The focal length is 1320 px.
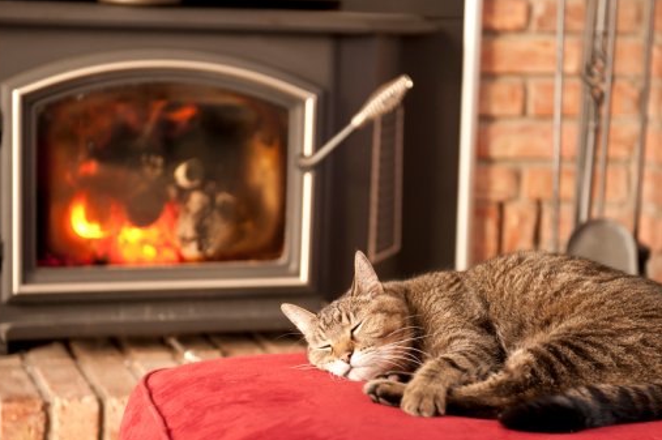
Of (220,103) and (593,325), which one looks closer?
(593,325)

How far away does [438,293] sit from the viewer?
193 cm

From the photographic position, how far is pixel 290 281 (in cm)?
255

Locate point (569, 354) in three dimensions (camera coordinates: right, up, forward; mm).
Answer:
(298, -168, 1632)

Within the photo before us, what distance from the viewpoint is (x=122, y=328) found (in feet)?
8.14

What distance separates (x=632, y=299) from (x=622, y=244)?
0.77 m

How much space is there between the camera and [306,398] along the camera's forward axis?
5.36ft

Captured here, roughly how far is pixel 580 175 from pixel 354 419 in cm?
127

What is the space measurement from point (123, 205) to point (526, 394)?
113 centimetres

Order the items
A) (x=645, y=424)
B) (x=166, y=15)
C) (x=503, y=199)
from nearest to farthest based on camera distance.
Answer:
1. (x=645, y=424)
2. (x=166, y=15)
3. (x=503, y=199)

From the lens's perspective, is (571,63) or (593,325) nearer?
(593,325)

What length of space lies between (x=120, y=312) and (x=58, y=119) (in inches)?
14.9

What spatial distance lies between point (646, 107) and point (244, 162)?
32.2 inches

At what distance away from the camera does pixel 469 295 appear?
1.92 metres

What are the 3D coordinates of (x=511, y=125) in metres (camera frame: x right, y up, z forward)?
(0.38, 0.20, 2.79)

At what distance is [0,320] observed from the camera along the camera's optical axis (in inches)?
96.0

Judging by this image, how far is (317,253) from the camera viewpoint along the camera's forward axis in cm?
258

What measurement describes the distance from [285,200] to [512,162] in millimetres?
537

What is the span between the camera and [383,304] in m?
1.87

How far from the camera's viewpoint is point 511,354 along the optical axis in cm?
180

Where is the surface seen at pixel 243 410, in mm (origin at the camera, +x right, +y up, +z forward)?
(-104, -227, 1569)

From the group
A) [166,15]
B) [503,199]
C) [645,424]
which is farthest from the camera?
[503,199]

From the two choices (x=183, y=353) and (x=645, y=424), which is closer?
(x=645, y=424)
